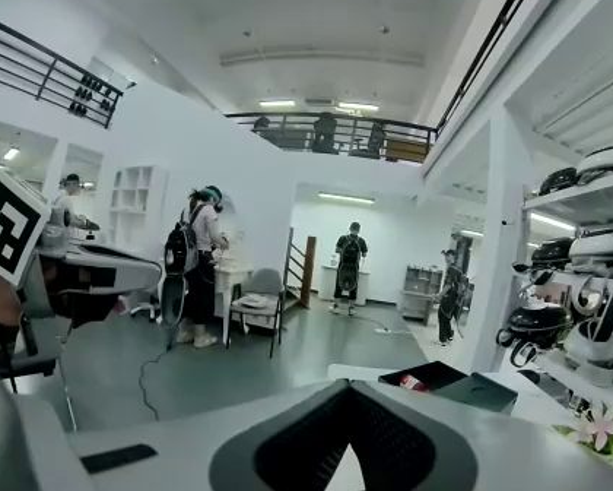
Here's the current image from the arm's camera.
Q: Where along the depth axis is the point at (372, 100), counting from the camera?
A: About 6.165 m from the camera.
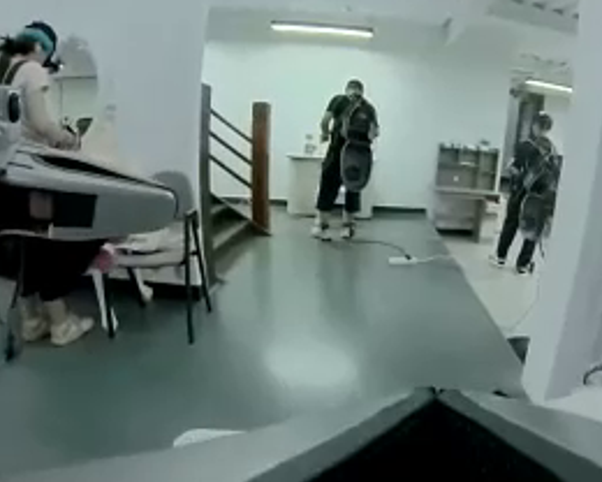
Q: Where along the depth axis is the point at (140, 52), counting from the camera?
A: About 1.980 m from the camera.
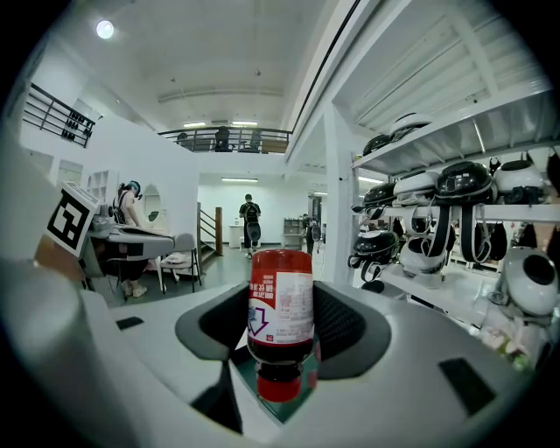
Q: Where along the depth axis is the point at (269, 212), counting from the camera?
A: About 4.774 m from the camera.
